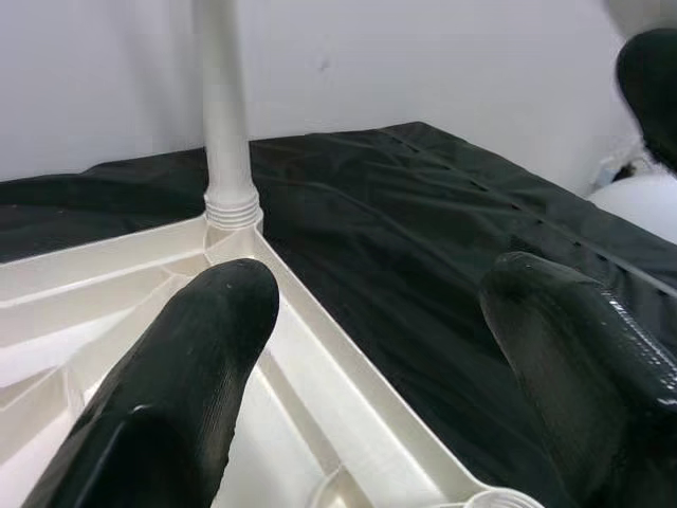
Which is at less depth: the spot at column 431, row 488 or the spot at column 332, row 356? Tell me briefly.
The spot at column 431, row 488 is closer.
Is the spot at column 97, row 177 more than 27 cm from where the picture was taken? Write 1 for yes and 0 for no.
1
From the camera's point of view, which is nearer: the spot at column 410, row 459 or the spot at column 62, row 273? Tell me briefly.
The spot at column 410, row 459 is nearer.
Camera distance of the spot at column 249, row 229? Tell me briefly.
Looks like 37.2 cm.
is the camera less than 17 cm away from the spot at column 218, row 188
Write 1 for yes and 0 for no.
0
